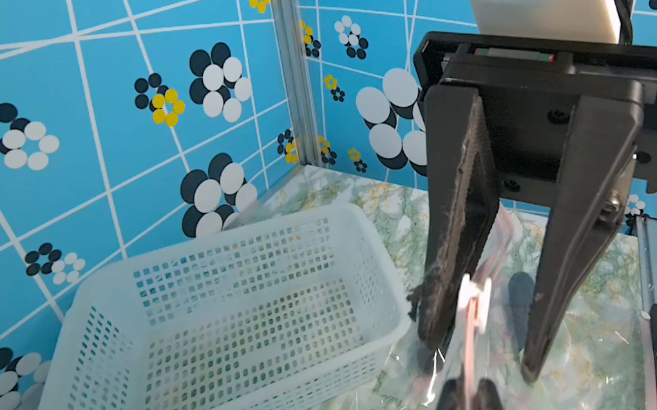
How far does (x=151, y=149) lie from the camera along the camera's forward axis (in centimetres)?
76.2

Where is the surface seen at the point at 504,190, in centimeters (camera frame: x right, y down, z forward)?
(7.5, -0.5, 17.4)

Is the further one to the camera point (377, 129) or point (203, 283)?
point (377, 129)

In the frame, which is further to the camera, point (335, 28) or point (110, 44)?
point (335, 28)

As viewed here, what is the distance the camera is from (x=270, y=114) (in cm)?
97.4

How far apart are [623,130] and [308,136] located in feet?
3.156

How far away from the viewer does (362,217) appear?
679 mm

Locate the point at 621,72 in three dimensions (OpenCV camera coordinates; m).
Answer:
(0.096, -0.041, 0.120)

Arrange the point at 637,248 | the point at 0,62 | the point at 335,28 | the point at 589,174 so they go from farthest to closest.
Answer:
the point at 335,28
the point at 637,248
the point at 0,62
the point at 589,174

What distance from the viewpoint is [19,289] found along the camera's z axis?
26.11 inches

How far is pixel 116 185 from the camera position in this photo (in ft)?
2.400

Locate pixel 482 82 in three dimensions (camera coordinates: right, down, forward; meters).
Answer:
(0.052, -0.040, 0.139)

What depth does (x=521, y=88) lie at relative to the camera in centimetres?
13.0

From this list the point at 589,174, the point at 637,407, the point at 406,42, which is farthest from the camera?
the point at 406,42

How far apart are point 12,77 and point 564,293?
0.642 metres

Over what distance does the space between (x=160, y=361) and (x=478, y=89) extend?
633 millimetres

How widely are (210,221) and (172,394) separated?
0.324 metres

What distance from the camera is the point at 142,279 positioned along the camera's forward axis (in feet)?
2.233

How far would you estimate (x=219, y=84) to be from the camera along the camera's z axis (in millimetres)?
839

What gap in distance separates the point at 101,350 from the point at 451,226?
583 mm

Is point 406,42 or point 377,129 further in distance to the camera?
point 377,129

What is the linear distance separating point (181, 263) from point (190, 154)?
0.693 ft

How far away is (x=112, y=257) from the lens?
0.755 metres
